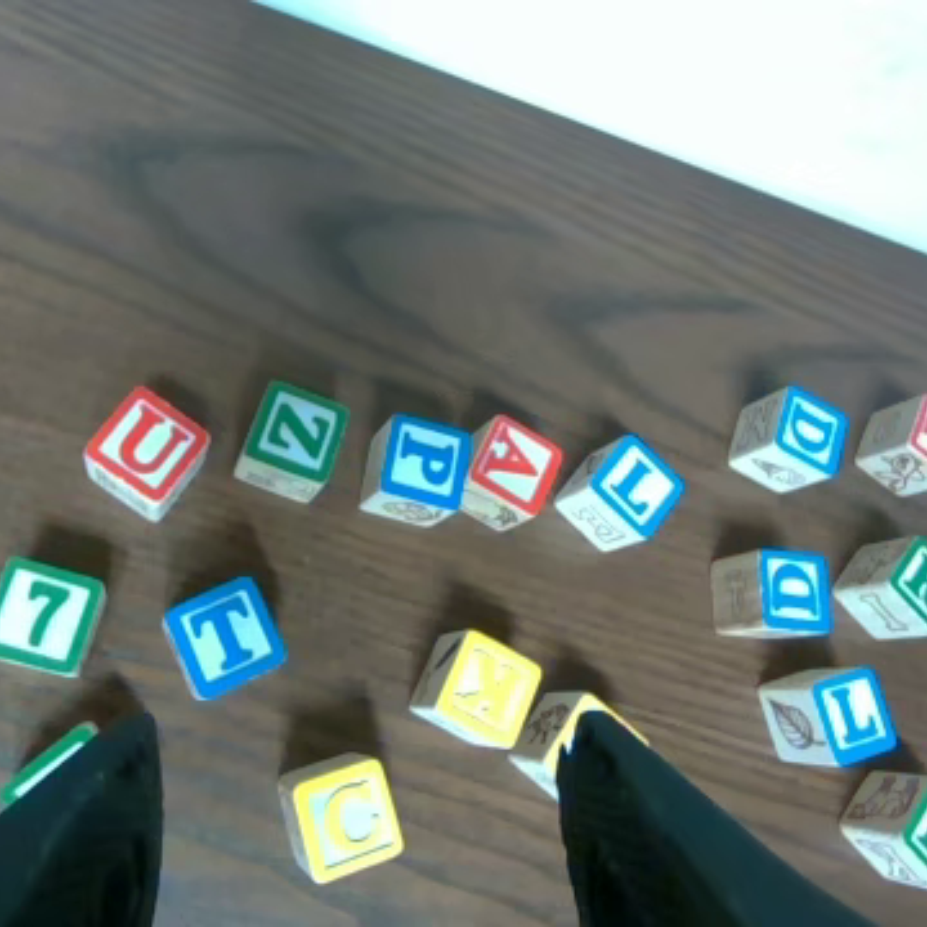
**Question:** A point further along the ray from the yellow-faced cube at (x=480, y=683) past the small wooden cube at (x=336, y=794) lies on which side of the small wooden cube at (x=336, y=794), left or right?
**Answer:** Left.

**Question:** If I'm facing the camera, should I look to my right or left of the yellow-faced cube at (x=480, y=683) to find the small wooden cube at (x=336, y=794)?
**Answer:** Right.

